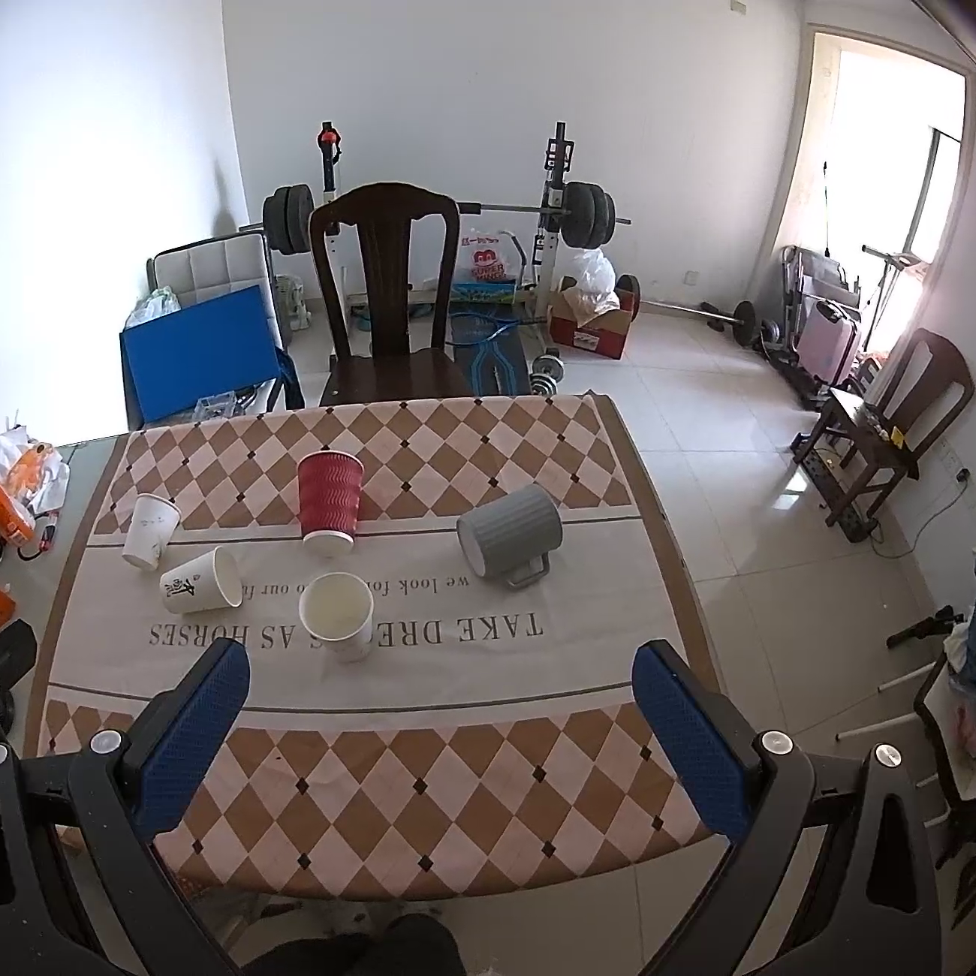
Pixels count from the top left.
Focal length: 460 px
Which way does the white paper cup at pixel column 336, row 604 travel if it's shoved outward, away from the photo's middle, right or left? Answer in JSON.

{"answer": "left"}

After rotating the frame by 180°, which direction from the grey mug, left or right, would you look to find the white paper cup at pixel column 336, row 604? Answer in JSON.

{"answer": "right"}

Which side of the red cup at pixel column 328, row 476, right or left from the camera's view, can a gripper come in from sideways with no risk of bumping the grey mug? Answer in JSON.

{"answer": "left"}

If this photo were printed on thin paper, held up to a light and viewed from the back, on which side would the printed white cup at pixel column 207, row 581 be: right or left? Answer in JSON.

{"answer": "right"}

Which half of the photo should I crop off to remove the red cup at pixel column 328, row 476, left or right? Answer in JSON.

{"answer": "left"}

